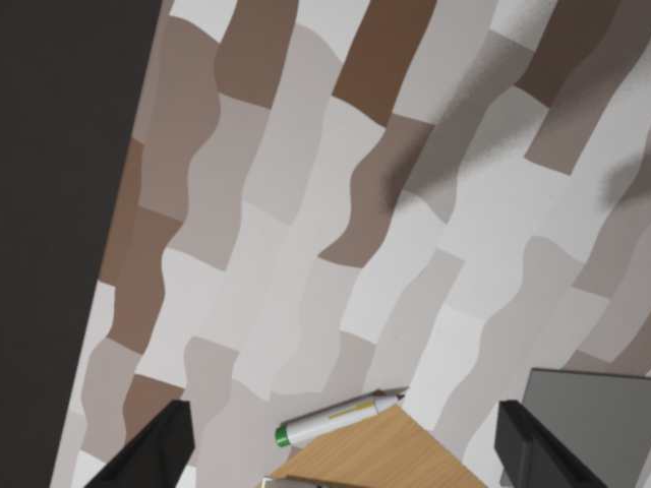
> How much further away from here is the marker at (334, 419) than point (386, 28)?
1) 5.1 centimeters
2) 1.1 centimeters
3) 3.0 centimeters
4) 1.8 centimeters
1
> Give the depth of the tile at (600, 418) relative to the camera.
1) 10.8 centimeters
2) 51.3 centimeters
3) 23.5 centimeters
3
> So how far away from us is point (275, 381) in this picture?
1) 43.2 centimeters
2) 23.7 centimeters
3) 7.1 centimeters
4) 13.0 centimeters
2
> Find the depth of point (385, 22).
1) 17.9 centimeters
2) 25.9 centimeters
1
